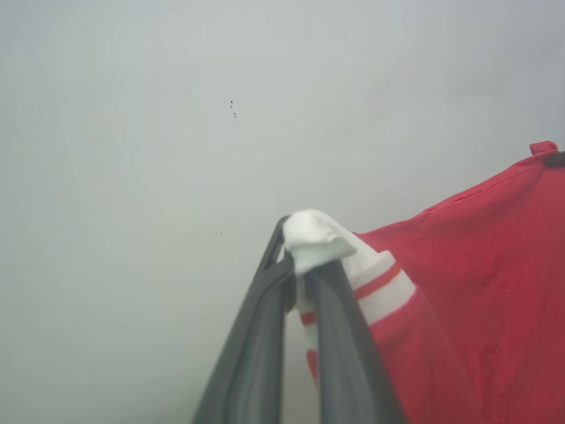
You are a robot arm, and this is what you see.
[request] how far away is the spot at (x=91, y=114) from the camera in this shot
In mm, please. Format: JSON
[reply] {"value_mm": 596}
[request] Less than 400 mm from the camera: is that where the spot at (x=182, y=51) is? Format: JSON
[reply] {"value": false}
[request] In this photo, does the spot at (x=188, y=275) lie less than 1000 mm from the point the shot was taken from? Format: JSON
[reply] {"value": true}
